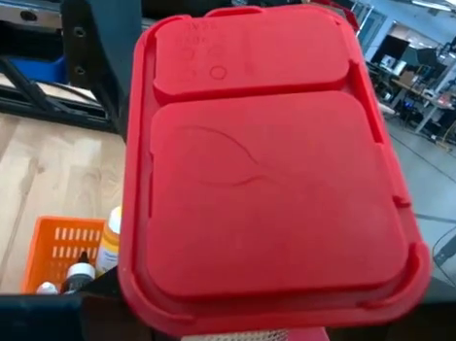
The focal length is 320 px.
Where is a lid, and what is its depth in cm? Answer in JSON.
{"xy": [273, 243], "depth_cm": 4.9}
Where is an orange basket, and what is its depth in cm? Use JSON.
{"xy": [68, 236], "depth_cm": 34.4}
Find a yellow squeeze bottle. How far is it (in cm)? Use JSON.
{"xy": [104, 260], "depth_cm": 32.7}
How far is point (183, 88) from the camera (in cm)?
6.3
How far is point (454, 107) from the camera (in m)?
4.77
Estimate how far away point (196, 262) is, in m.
0.05
